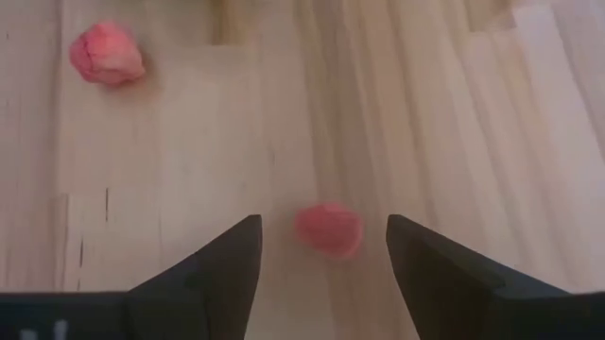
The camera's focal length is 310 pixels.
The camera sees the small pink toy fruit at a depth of 11.6 centimeters.
